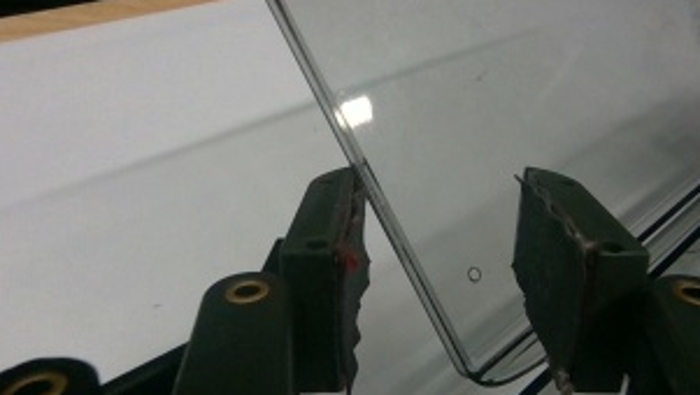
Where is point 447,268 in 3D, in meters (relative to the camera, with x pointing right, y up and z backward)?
(0.019, -0.014, -0.098)

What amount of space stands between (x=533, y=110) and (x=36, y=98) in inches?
8.60

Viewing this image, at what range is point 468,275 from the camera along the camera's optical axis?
99mm

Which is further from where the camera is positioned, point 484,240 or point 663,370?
point 484,240

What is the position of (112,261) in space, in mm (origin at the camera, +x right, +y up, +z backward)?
(-77, -21, -173)

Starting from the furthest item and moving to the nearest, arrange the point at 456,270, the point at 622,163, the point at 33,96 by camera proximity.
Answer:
the point at 33,96, the point at 622,163, the point at 456,270

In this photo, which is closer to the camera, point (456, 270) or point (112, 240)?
point (456, 270)

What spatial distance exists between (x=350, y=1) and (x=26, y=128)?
0.178 m

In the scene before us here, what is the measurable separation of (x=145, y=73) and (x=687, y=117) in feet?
0.777

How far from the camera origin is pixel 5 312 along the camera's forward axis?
0.158m

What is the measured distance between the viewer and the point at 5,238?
7.04 inches

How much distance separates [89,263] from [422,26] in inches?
5.16

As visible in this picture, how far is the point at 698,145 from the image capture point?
15.8cm

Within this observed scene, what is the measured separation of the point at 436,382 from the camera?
0.469ft

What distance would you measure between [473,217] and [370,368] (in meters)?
0.065

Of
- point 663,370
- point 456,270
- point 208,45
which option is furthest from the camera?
point 208,45

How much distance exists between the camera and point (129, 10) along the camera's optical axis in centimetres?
31.8

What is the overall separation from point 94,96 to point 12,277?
0.336ft

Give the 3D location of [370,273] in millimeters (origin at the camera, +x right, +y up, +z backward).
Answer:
(7, -25, -171)

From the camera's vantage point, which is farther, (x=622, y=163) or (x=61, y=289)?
(x=61, y=289)

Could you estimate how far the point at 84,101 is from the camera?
0.237 m

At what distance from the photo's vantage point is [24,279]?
16.7 centimetres

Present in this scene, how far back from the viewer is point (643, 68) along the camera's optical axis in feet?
0.529
